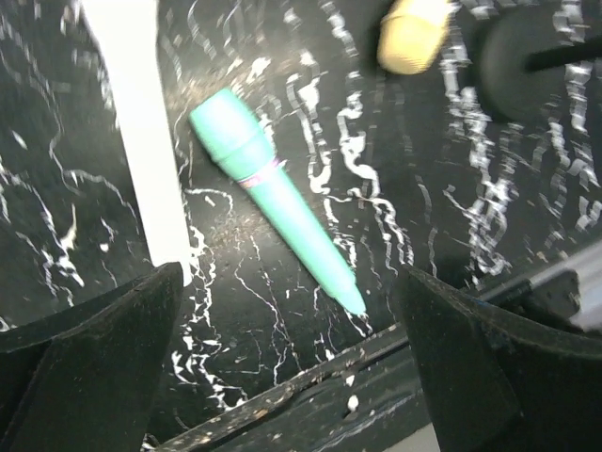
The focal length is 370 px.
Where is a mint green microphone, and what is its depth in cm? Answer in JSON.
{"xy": [229, 129], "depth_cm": 26.2}
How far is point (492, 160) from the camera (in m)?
0.391
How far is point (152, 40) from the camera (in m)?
0.245
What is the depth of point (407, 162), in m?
0.360
